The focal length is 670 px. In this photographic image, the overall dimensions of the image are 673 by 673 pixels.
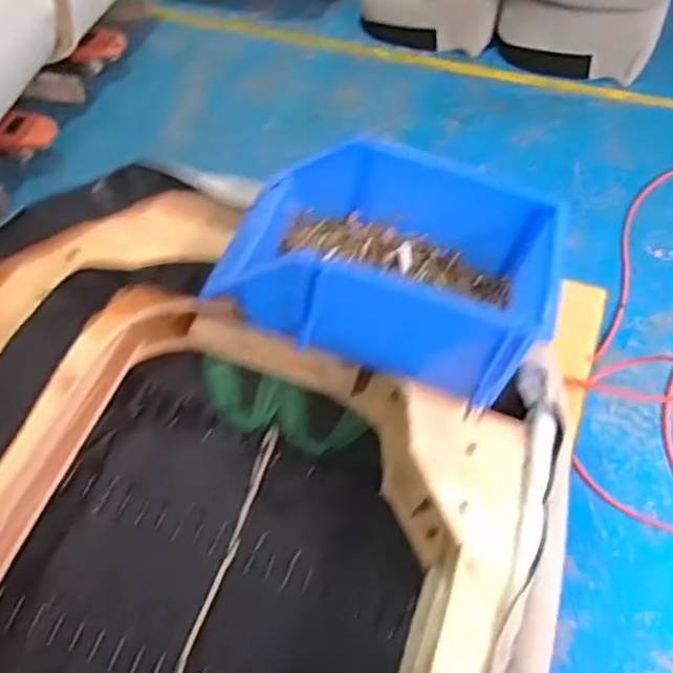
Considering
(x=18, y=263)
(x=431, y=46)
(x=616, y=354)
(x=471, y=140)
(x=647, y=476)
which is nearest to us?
(x=18, y=263)

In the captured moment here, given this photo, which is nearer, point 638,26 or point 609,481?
point 609,481

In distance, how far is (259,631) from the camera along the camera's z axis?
694mm

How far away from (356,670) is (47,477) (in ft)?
1.218

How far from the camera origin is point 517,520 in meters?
0.653

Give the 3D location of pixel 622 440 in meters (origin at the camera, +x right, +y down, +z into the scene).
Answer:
(0.710, 0.259, 1.674)

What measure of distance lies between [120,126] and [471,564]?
2312 mm

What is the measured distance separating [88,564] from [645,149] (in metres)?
2.234

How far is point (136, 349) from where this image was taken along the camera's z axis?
0.768 m

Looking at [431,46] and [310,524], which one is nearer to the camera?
[310,524]

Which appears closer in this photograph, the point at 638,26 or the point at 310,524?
the point at 310,524

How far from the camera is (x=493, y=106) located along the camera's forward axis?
2.339 metres

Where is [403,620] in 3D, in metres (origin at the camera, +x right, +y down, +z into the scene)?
(0.070, 0.297, 0.705)

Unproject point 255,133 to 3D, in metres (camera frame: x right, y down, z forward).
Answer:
(-0.313, -0.783, 2.599)

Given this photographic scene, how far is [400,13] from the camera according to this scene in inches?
103.15

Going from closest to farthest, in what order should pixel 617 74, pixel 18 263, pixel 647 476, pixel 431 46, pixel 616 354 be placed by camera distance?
pixel 18 263
pixel 647 476
pixel 616 354
pixel 617 74
pixel 431 46

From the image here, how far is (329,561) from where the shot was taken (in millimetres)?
733

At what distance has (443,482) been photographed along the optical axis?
0.661 m

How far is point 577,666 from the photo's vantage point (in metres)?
1.396

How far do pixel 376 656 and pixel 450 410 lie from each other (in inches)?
10.32

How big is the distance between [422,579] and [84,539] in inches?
14.13

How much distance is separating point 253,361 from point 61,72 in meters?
2.241

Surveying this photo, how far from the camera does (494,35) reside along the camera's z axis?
2525 mm
